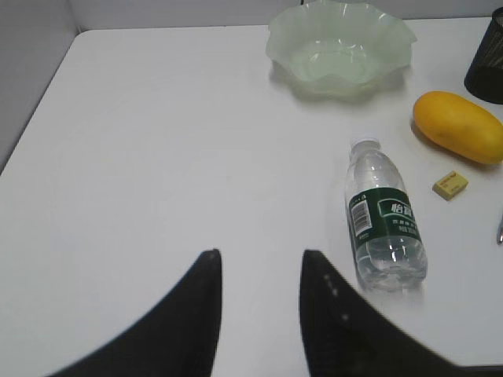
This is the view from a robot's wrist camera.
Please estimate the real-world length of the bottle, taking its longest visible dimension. Approx. 16.5 centimetres.
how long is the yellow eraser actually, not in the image Approx. 3.4 centimetres.
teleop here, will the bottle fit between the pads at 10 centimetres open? Yes.
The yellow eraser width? Approx. 2.3 centimetres.
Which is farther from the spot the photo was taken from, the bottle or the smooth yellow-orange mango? The smooth yellow-orange mango.
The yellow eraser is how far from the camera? Approx. 42.9 centimetres.
